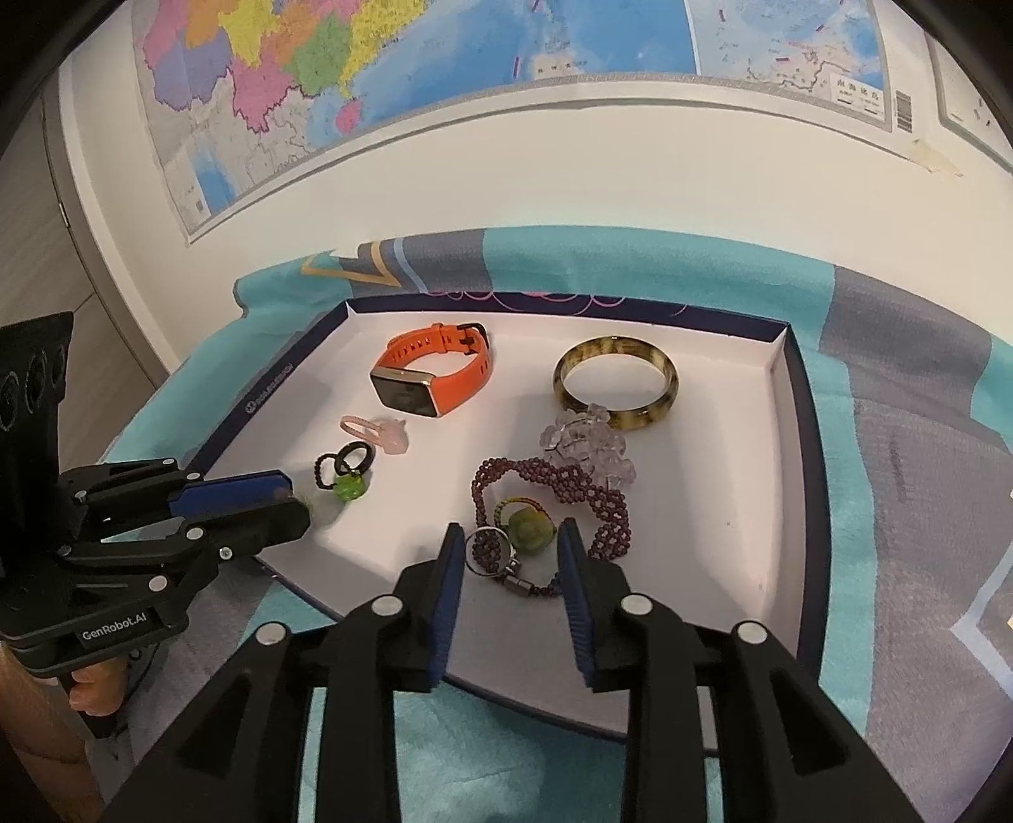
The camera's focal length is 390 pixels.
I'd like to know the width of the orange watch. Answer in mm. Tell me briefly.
My estimate is 64 mm.
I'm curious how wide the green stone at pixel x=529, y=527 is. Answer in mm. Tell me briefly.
Best guess: 16 mm.
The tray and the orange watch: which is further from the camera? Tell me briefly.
The orange watch is more distant.
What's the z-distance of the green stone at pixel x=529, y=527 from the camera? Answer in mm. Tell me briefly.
135 mm or so.
